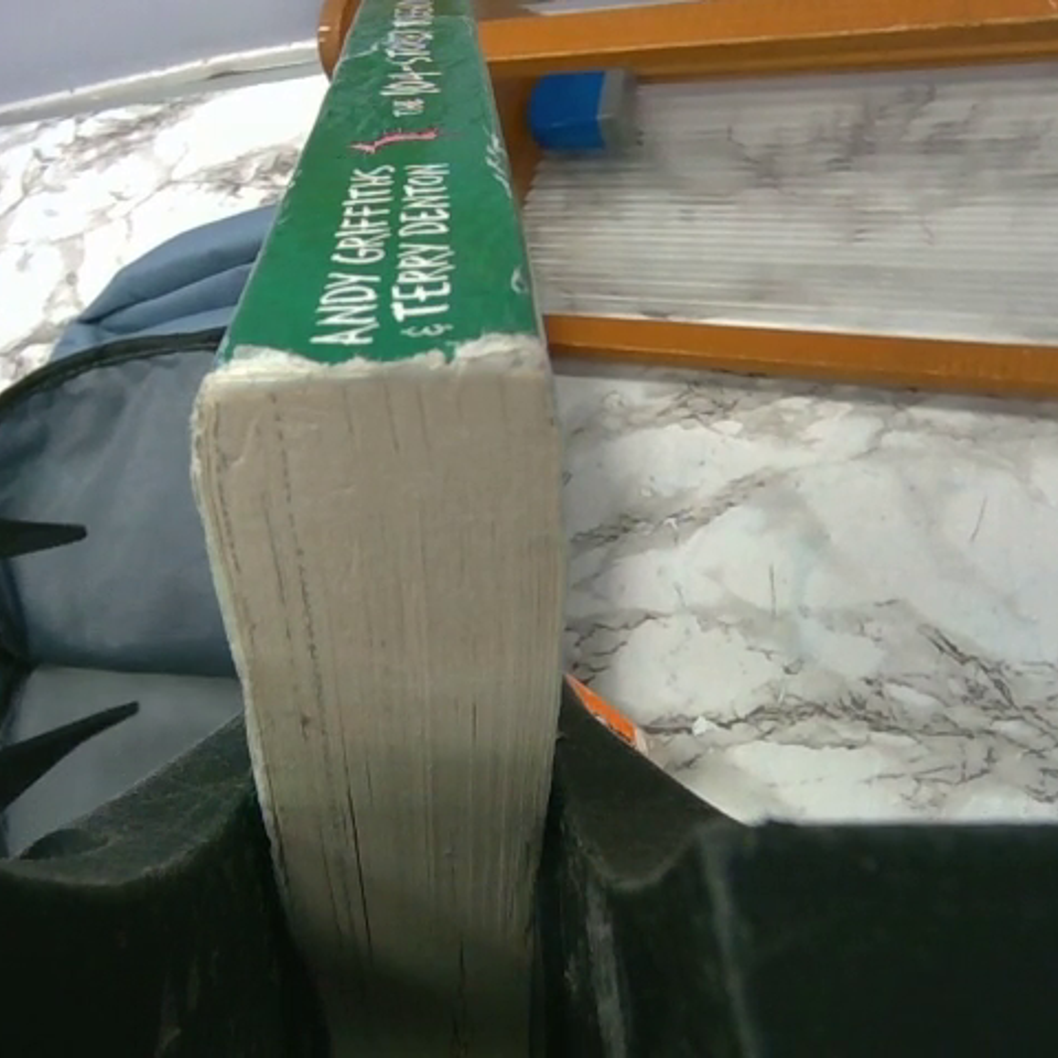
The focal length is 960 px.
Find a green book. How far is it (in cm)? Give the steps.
Position in the image: (380, 474)
Edges: (207, 535), (560, 524)
Size in the image = √((560 - 207)² + (535 - 524)²) = 353 px
Real size ≈ 2.5 cm
Depth = focal length · real size / size in the image = 960 · 2.5 / 353 = 6.8 cm
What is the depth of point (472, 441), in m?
0.066
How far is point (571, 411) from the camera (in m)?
0.469
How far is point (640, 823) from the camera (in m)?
0.077
